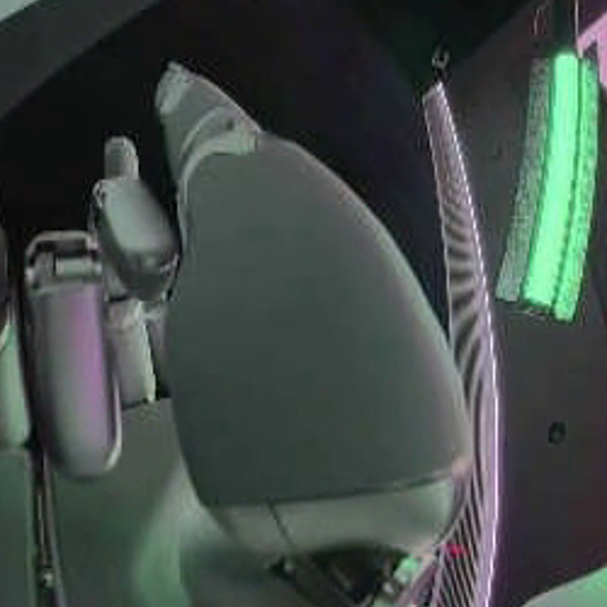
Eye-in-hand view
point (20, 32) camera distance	0.151 m
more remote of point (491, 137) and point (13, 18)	point (491, 137)
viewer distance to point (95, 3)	0.233 m
